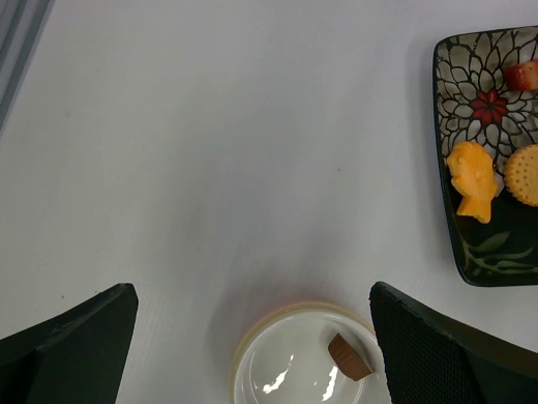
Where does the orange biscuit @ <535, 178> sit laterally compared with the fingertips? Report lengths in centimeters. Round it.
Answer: right by 22 cm
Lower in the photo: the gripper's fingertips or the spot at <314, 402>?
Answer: the spot at <314, 402>
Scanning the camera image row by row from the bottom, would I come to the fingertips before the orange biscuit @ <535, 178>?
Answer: yes
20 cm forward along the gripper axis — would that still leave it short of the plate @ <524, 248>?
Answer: no
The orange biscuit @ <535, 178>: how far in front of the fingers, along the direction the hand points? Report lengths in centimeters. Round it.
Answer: 15 cm
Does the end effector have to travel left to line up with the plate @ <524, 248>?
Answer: no
